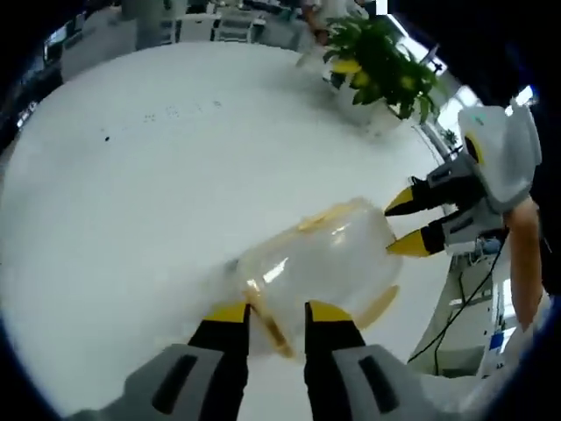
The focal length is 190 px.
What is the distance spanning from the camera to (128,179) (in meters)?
0.18

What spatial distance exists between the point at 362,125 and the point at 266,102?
269 millimetres

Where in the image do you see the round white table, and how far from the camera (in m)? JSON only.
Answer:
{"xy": [132, 175], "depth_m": 0.187}

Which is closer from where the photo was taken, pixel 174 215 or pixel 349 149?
pixel 174 215

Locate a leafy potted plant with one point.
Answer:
(381, 60)

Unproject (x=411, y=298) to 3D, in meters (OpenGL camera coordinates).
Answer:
(0.258, -0.156, -0.261)

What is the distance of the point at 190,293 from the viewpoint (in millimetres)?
165

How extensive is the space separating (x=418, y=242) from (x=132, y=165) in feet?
1.14

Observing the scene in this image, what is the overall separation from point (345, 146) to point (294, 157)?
6.10 inches

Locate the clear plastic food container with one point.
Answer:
(320, 260)

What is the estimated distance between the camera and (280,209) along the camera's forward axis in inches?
9.55

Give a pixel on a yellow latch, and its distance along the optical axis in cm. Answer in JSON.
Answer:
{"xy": [272, 331], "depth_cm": 11.0}

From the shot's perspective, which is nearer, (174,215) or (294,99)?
(174,215)

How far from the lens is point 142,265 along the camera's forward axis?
0.511 ft

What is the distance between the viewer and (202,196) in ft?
0.70

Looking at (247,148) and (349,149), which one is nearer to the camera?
(247,148)

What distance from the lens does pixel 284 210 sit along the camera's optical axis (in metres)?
0.24

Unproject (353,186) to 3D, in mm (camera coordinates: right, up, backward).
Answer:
(140, 57, -318)

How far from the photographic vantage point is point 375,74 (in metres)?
0.27

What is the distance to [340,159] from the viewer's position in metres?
0.34

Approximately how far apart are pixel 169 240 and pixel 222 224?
0.211ft
